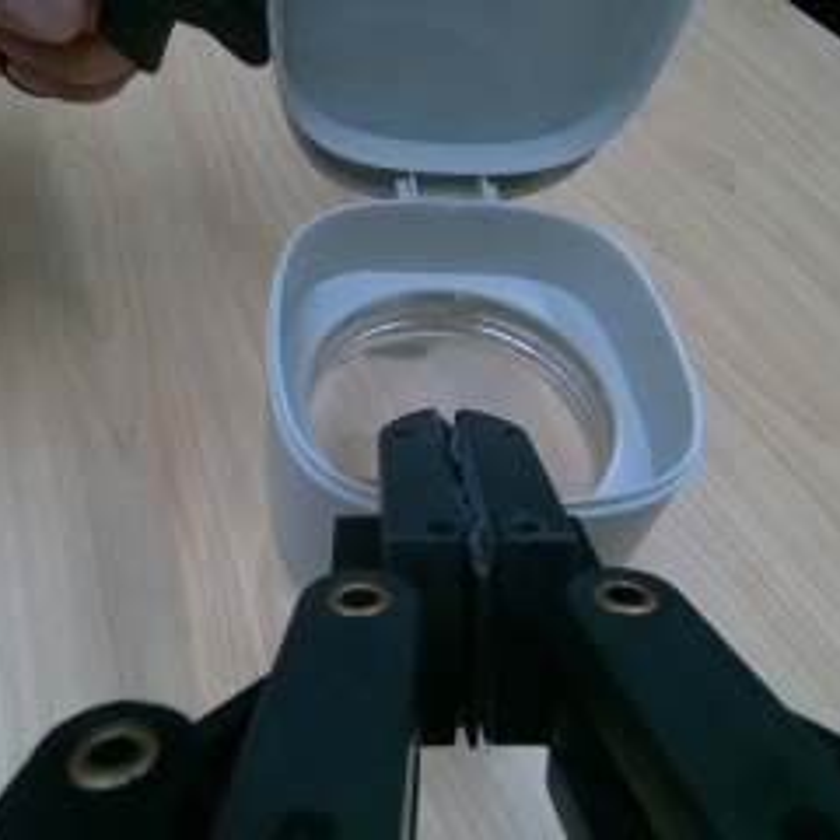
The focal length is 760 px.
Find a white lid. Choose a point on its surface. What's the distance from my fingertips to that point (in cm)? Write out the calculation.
Where the fingertips would meet: pixel (444, 463), depth: about 11.2 cm
White lid: pixel (484, 89), depth: about 16.1 cm
Ahead = object depth - fingertip depth = 16.1 - 11.2 = 4.9 cm
Right of the fingertips: about 1.3 cm
Down from the fingertips: about -7.7 cm
Distance = sqrt(ahead^2 + right^2 + down^2) = sqrt(4.9^2 + 1.3^2 + (-7.7)^2) = 9.2 cm
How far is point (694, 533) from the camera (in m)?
0.240
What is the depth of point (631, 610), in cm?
6.8
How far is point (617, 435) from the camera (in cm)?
16.7
